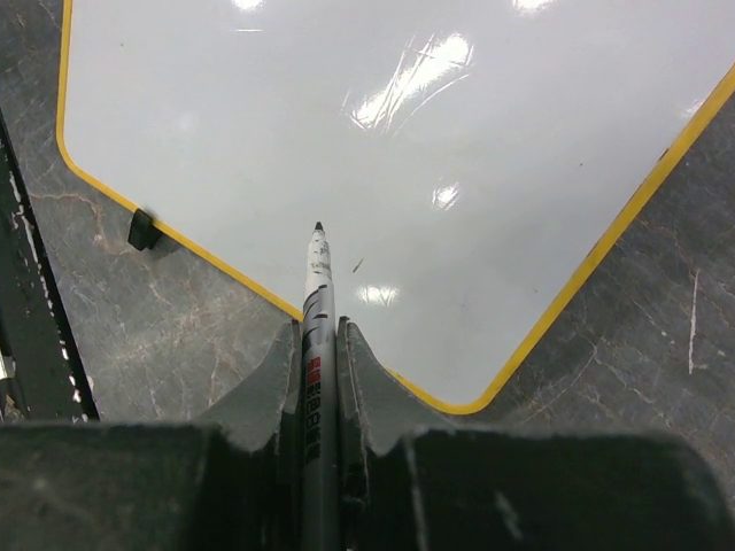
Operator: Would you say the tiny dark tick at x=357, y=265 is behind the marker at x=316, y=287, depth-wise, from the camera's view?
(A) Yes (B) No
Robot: A
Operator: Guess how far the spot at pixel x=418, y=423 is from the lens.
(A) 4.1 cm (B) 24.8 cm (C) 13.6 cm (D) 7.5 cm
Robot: D
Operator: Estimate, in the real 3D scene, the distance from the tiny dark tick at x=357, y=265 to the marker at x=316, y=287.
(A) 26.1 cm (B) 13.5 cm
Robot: B
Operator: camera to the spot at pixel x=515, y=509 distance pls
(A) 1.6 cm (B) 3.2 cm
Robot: B
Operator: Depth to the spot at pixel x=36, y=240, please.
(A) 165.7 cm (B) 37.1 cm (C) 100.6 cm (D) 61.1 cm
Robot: B
